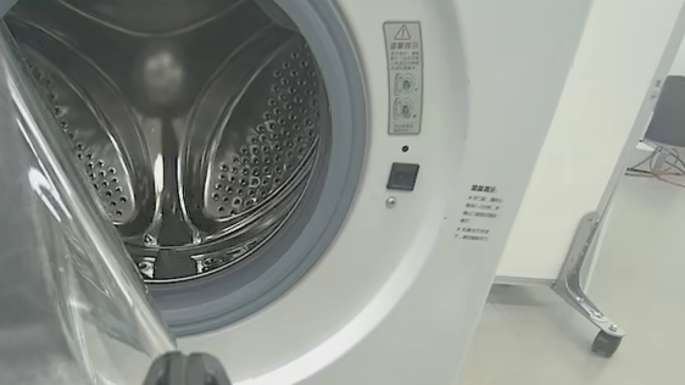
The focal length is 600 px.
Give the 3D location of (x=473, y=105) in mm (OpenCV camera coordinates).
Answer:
(89, -60, 493)

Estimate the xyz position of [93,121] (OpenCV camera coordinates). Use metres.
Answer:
(-0.318, -0.099, 0.754)

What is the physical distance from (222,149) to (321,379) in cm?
37.8

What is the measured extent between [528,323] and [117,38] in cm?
102.2

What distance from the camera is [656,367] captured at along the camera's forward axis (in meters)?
1.299

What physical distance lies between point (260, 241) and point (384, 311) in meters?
0.125

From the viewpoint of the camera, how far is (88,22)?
706 millimetres

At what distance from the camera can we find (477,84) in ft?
1.597

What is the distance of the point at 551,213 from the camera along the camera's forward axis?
1.351 meters

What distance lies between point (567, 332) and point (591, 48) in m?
0.546

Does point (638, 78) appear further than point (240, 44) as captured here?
Yes

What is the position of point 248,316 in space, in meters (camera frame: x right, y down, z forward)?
(-0.083, 0.111, 0.539)

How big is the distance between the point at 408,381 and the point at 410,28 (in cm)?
30.8

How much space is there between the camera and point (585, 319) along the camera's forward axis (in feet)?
4.388

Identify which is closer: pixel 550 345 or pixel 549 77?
pixel 549 77

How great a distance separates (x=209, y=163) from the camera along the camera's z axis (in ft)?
2.689

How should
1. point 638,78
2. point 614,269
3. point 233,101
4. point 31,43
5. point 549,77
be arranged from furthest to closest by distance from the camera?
point 614,269
point 638,78
point 233,101
point 31,43
point 549,77

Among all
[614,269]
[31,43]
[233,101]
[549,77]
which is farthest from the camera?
[614,269]

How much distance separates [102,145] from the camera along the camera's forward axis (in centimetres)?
77.1

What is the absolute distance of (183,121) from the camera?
79.6 cm

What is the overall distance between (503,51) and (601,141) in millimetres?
906

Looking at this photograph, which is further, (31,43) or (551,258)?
(551,258)

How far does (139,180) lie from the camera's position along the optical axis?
0.804 meters
